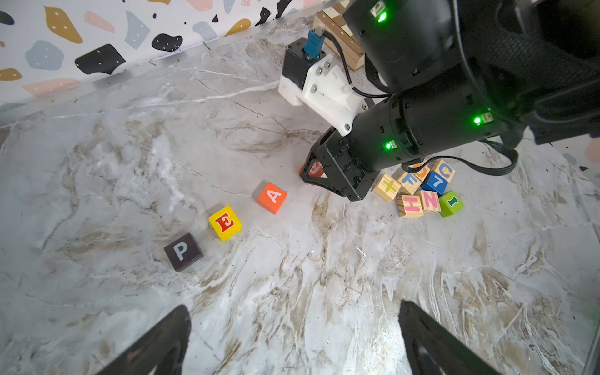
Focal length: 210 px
Relative to my gripper, is the block located at (226, 223) on the left or the right?
=> left
Tell me whether the jaws would still fall short of the cube located at (451, 203) once pushed 9.2 cm along their axis.
=> yes
Would moving the gripper 30 cm in its pointing direction leave it still before the block located at (226, 223)?
=> no
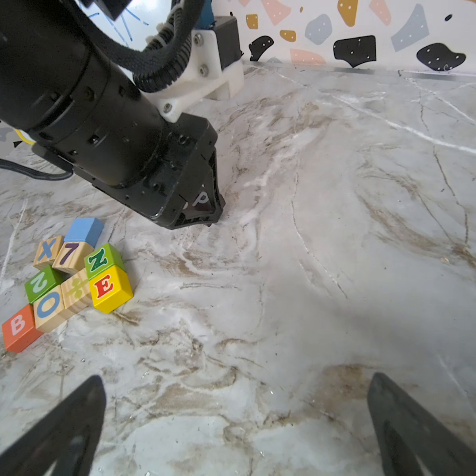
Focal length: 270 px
Relative to my gripper, is the cube located at (48, 278) on the left or the right?
=> left
Tell me whether the jaws would still fall short of the cube located at (48, 278) once pushed 20 cm along their axis.
=> no
Would moving the gripper 30 cm in its pointing direction leave it still before the block located at (19, 329)?
=> no
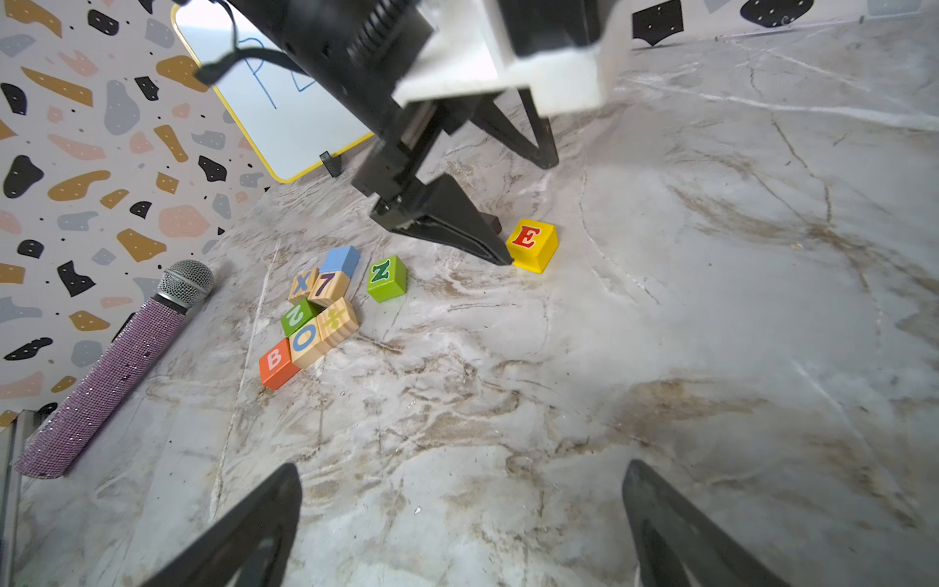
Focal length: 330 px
Relative to my gripper, is the block located at (533, 241) on the left or the right?
=> right
Tell me whether the jaws would still fall short of the block located at (533, 241) once pushed 10 cm along their axis.
=> yes
Would moving the gripper 40 cm in its pointing direction leave it still before the cube located at (279, 368)?
=> no
